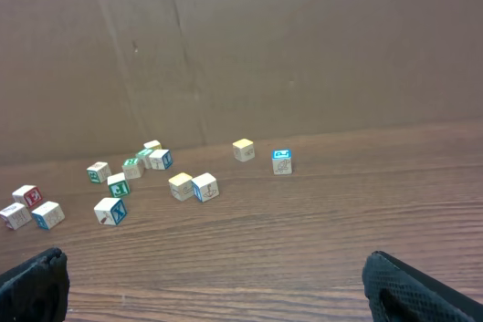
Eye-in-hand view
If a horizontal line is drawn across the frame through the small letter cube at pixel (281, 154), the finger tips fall below it.
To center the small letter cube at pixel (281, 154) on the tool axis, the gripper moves 93mm right and 126mm down.
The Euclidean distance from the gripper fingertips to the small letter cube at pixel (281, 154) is 401mm.
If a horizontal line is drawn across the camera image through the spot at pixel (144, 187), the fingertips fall below it.
